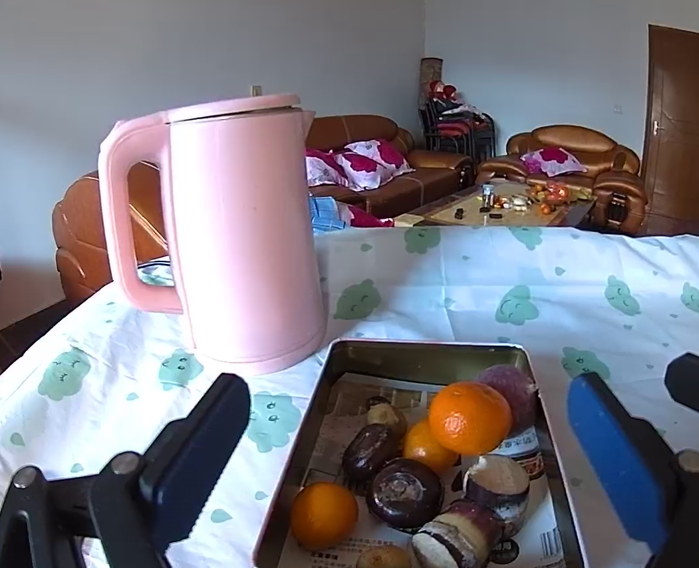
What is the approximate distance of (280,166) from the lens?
0.304m

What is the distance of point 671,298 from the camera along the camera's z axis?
0.402m

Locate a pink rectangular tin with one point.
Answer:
[326,401]

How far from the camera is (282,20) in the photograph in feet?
8.684

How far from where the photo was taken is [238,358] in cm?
34.3

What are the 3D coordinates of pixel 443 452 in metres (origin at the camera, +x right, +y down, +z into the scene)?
(0.053, 0.102, 0.224)

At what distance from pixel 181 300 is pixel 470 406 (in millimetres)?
254

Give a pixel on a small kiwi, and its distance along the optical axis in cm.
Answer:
(384, 567), 15.7 cm

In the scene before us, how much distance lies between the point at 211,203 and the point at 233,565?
24.4cm

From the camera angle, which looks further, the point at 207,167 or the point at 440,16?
the point at 440,16

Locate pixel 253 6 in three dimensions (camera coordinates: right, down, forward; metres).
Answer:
(-0.776, -1.984, 2.413)

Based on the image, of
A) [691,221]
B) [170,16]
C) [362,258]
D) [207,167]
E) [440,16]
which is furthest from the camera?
[440,16]

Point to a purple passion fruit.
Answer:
(512, 388)

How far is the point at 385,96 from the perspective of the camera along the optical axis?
3.868 m

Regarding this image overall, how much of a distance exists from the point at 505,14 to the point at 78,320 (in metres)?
4.755

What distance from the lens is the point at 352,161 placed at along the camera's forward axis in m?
2.751

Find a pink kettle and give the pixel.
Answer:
(233,235)

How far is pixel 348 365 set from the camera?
321 millimetres

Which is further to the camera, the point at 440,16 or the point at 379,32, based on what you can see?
the point at 440,16

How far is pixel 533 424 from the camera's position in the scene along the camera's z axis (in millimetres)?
237

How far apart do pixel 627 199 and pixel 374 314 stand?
10.674ft
